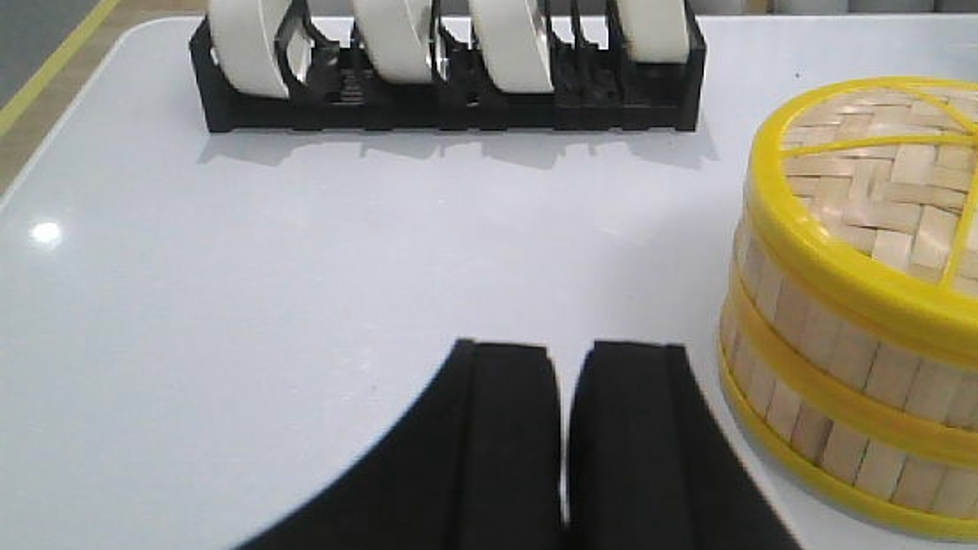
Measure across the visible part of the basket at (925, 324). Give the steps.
Actual span ≈ 24.5 cm
Edges: (925, 78), (925, 533)
Span in pixels = 533 - 78 = 455 px
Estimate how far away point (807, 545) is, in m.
0.429
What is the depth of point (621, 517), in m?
0.081
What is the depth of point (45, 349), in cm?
51.6
